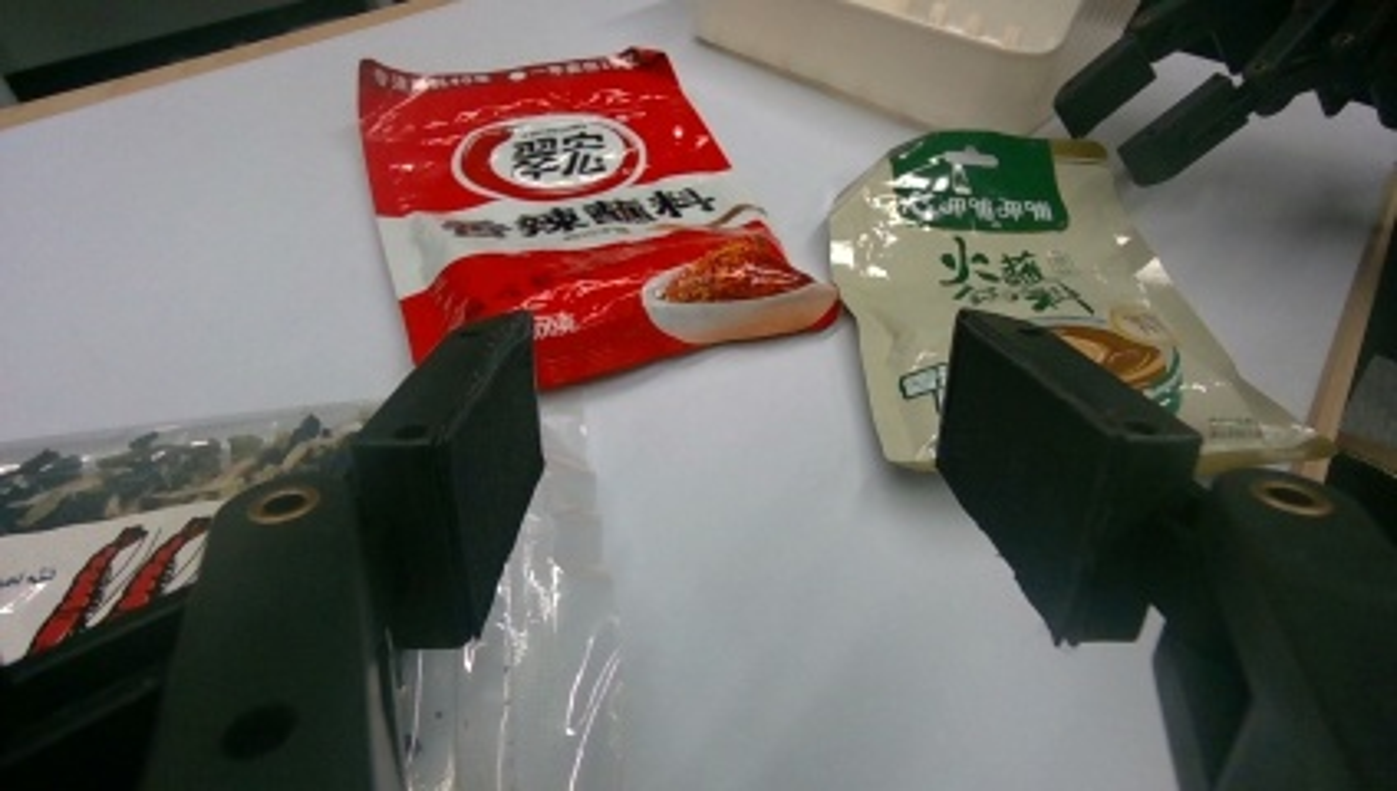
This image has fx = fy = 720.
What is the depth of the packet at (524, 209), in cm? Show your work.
Physical size ~ 15.3 cm
Edge pixels: (385, 241), (725, 164)
Size in pixels = sqrt((725 - 385)**2 + (241 - 164)**2) = 349 px
Distance = focal length * physical size / size in pixels = 720 * 15.3 / 349 = 31.6 cm
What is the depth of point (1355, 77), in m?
0.253
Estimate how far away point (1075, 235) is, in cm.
29.7
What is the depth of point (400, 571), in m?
0.077
